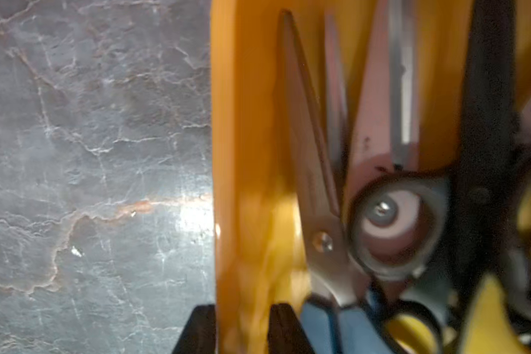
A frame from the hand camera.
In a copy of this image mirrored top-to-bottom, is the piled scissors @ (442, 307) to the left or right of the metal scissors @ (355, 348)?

right

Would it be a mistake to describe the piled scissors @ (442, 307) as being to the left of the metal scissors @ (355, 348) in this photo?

yes

